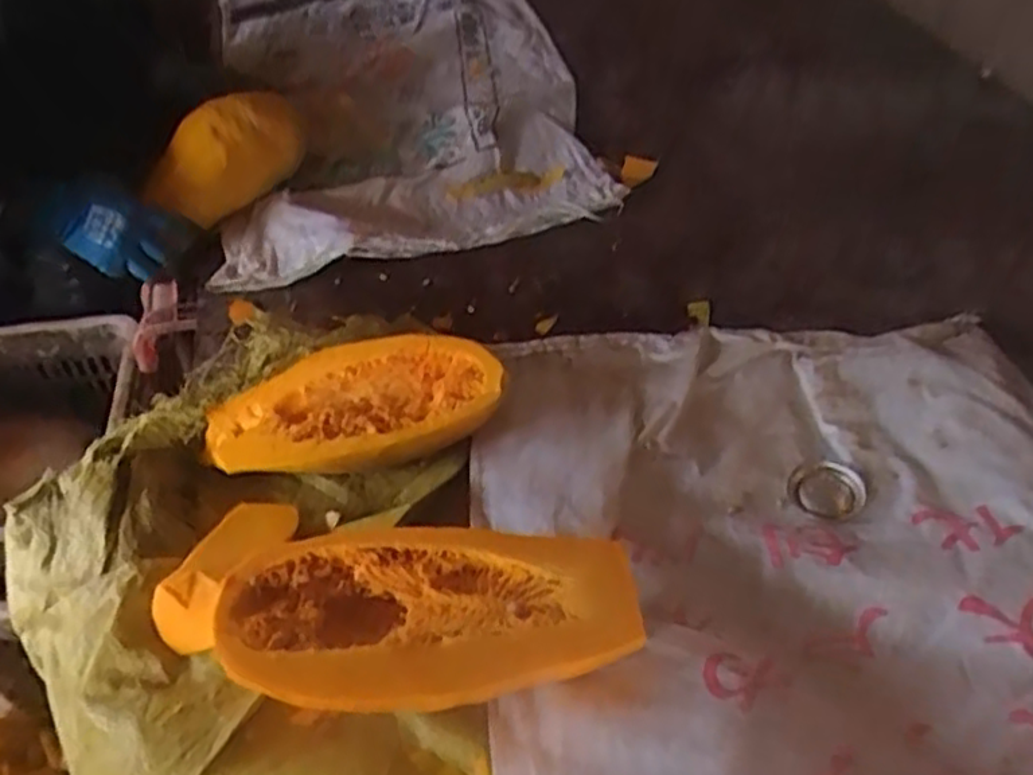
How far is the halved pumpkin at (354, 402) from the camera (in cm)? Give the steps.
Endpoints: (205, 435), (503, 378)
Actual span ≈ 30.0 cm
Span in the image = √((503 - 205)² + (435 - 378)²) = 303 px
Focal length ≈ 830 px
Distance from the camera = focal length · actual span / span in the image = 830 · 30.0 / 303 = 82.2 cm
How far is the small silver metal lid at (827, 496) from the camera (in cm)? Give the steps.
Endpoints: (786, 490), (867, 491)
Actual span ≈ 7.6 cm
Span in the image = √((867 - 786)² + (491 - 490)²) = 81 px
Distance from the camera = focal length · actual span / span in the image = 830 · 7.6 / 81 = 77.9 cm
